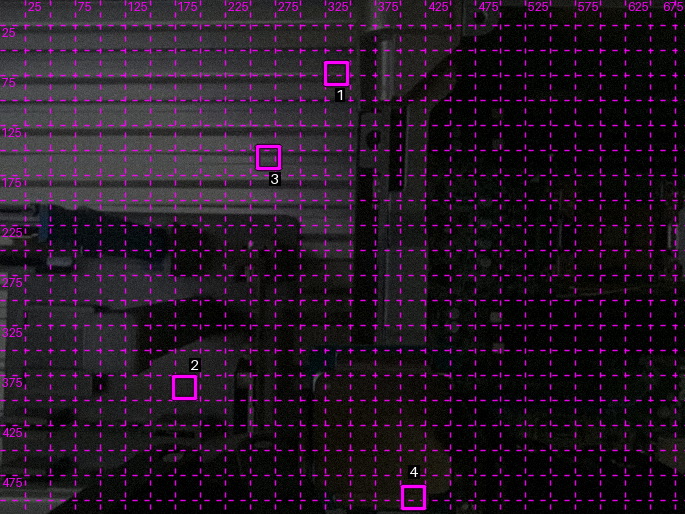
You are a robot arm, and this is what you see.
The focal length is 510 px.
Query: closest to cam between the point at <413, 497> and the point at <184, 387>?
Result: the point at <413, 497>
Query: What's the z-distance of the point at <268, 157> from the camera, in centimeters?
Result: about 38.2 centimeters
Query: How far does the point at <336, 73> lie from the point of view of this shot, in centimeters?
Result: about 38.1 centimeters
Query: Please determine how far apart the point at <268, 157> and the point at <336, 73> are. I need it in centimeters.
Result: about 8.0 centimeters
